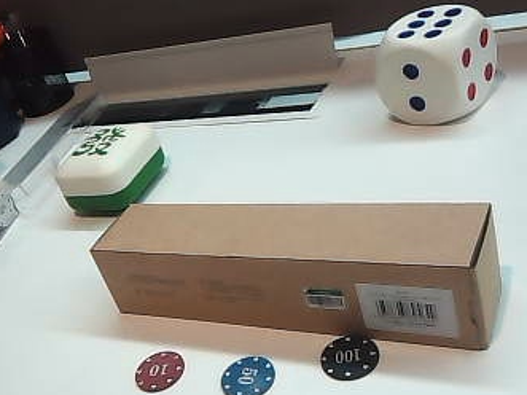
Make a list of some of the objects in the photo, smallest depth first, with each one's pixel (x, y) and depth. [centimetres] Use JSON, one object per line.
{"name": "brown cardboard box", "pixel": [413, 273], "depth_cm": 43.6}
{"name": "round poker chip", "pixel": [351, 357], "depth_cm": 48.2}
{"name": "round poker chip", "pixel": [158, 371], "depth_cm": 53.8}
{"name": "large white dice", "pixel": [435, 64], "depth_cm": 62.9}

